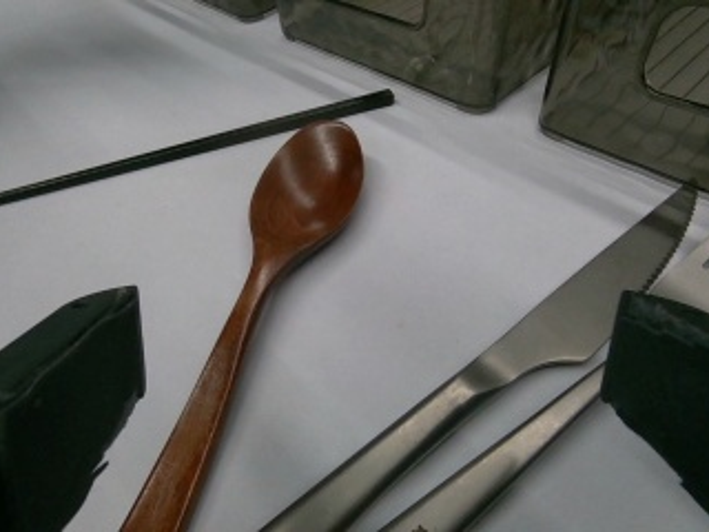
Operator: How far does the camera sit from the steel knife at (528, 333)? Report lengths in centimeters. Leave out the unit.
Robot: 14.6
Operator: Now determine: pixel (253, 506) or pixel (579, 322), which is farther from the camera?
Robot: pixel (579, 322)
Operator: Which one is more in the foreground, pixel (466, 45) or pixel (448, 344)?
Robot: pixel (448, 344)
